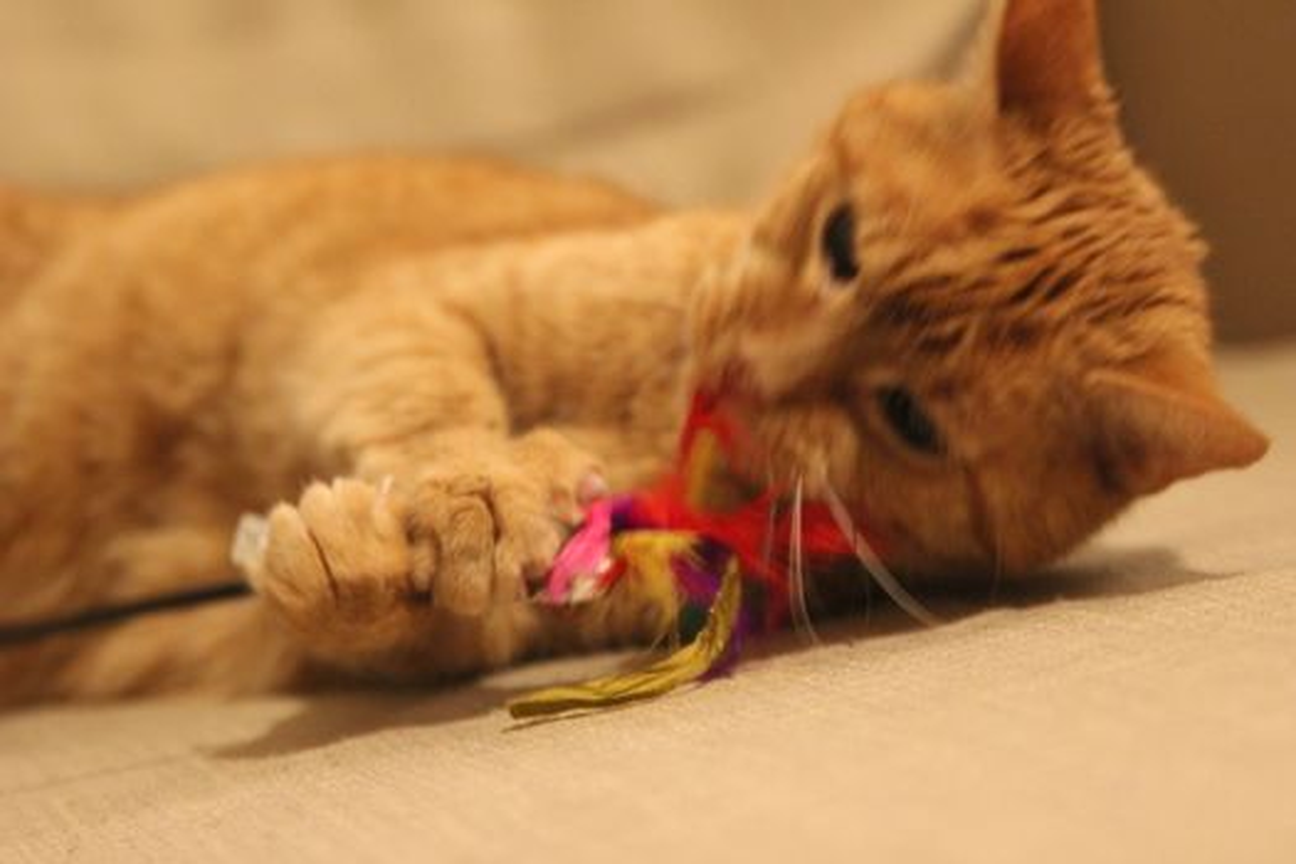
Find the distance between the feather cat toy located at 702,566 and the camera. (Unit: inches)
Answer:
18.7
